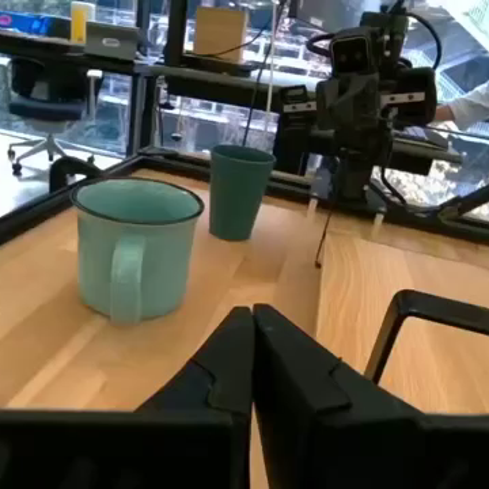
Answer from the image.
(1) lateral offset of the teal mug at (x=118, y=280) from the gripper fingers, in mm? Use a full sentence.
Solution: The lateral move that lines the hand up with the teal mug at (x=118, y=280) is 78 millimeters to the left.
(2) Measured only along the gripper's pointing direction, how far away from the fingertips is the teal mug at (x=118, y=280), in mm? Use a full sentence.
Solution: The approach depth from the fingertips to the teal mug at (x=118, y=280) is about 196 millimeters.
